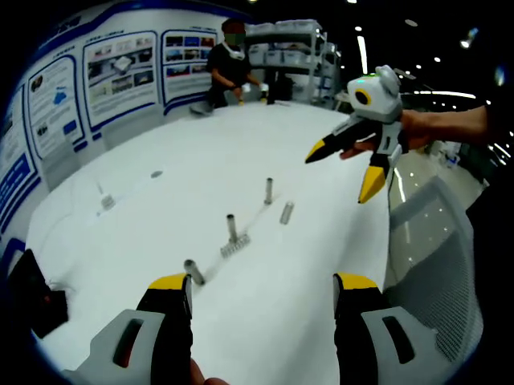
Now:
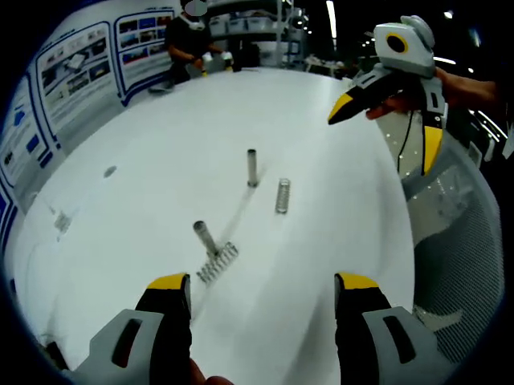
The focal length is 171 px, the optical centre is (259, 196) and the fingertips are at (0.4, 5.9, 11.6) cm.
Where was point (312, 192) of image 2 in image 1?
[309, 213]
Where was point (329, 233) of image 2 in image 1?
[315, 241]
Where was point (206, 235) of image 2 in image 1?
[232, 225]
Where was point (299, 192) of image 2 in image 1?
[300, 211]
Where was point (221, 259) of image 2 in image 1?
[237, 244]
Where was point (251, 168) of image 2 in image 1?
[268, 191]
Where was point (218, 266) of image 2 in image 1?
[235, 248]
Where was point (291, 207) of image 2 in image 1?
[291, 220]
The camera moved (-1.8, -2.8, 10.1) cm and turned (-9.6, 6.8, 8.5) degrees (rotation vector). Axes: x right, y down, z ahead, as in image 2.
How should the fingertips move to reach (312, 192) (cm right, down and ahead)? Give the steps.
Same point in image 1: (309, 213)
Lens distortion: small
Corrected for the turn = (309, 213) rotated by (9.6, -6.8, -8.5) degrees = (287, 178)
Parallax in x = 287 − 312 = -25 px
Pixels from centre = 287 − 259 = 28 px
Depth = (focal length × move right − pixels from centre × move ahead) / parallax = (171 × (-1.8) − 28 × 10.1) / (-25) = (-307.8 − 282.8) / (-25) = -590.6 / (-25) = 23.6 cm
Right of the camera ≈ 7.6 cm
Down from the camera ≈ -0.7 cm
Offset = (right, down, depth) − fingertips = (7.6, -0.7, 23.6) − (0.4, 5.9, 11.6) = (7.2, -6.6, 12.0) cm
Would the fingertips close on that exact spot? no
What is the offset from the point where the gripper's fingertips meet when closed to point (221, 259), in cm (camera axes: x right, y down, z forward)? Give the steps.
Same point in image 1: (237, 244)
Lens distortion: small
Corrected for the turn = (237, 244) rotated by (9.6, -6.8, -8.5) degrees = (222, 219)
Parallax in y = 219 − 259 = -40 px
Pixels from centre = 219 − 196 = 23 px
Depth = (focal length × move down − pixels from centre × move ahead) / parallax = (171 × (-2.8) − 23 × 10.1) / (-40) = (-478.8 − 232.3) / (-40) = -711.1 / (-40) = 17.8 cm
Right of the camera ≈ -4.3 cm
Down from the camera ≈ 7.0 cm
Offset = (right, down, depth) − fingertips = (-4.3, 7.0, 17.8) − (0.4, 5.9, 11.6) = (-4.7, 1.1, 6.2) cm
Would the fingertips close on that exact spot? no
